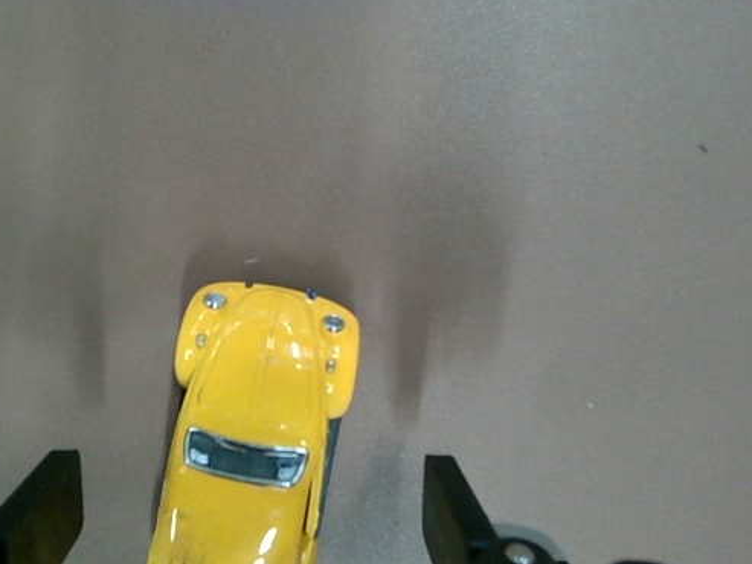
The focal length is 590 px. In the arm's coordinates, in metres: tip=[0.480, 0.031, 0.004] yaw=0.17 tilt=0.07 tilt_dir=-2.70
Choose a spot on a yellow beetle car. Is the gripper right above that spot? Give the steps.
Yellow beetle car: at (252, 462)
Going straight down, the gripper lands at: (257, 467)
Error right in the image ≈ 0.001 m
Error up in the image ≈ 0.011 m
Image right, in the arm's axes = (cos(yaw), sin(yaw)) = (cos(0.17), sin(0.17)) = (0.986, 0.169)
Image up, in the arm's axes = (-sin(yaw), cos(yaw)) = (-0.169, 0.986)
Move = error right × image right + error up × image up = 0.001 × (0.986, 0.169) + 0.011 × (-0.169, 0.986) = (-0.001, 0.011) m
New position = tip + move = (0.480, 0.031) + (-0.001, 0.011) = (0.479, 0.042) m
Length of the move = √((-0.001)² + 0.011²) = 0.011 m
Lined up (within 0.02 m)? 0.011 < 0.02, so yes
